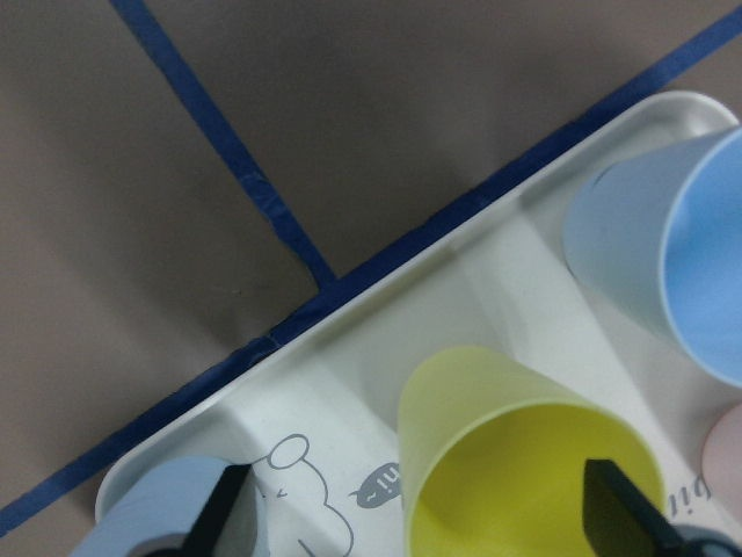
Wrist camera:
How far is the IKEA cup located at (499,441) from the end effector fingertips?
0.077m
